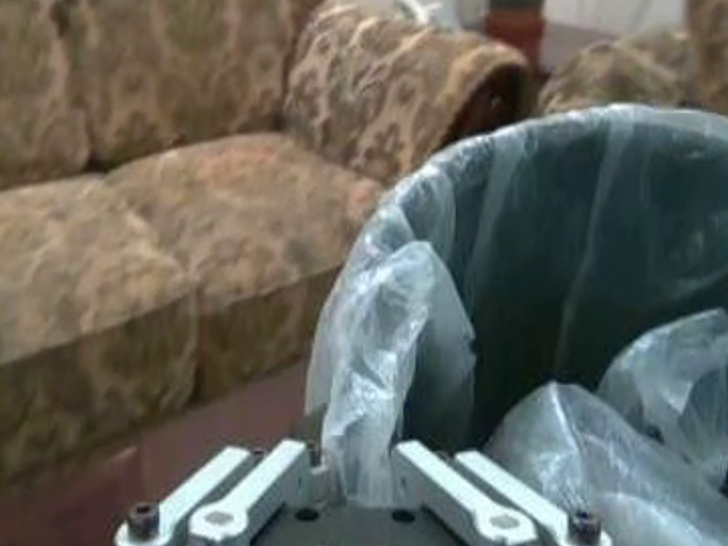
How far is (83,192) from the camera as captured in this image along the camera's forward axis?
144.0 centimetres

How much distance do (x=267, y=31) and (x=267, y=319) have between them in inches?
30.98

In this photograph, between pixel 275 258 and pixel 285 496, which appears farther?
pixel 275 258

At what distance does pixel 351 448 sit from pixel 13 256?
1.159 meters

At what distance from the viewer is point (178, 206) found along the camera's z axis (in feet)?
4.585

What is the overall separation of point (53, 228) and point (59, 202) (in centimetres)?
13.2

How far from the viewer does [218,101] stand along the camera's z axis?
1.711 meters

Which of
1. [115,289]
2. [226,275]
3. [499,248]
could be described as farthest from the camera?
[226,275]

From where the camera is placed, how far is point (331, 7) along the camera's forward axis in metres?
1.850

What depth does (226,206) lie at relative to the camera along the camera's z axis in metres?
1.377

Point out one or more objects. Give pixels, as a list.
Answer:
- clear liner (388, 333)

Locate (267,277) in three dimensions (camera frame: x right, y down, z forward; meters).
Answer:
(-0.185, 0.004, 1.225)

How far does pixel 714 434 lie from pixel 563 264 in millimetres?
72

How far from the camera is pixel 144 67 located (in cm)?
158.9

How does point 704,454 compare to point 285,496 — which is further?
point 704,454

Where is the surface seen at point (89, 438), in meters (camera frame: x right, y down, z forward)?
(-0.463, 0.208, 1.077)

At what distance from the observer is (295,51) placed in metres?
1.839

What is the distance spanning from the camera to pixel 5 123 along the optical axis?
1430mm
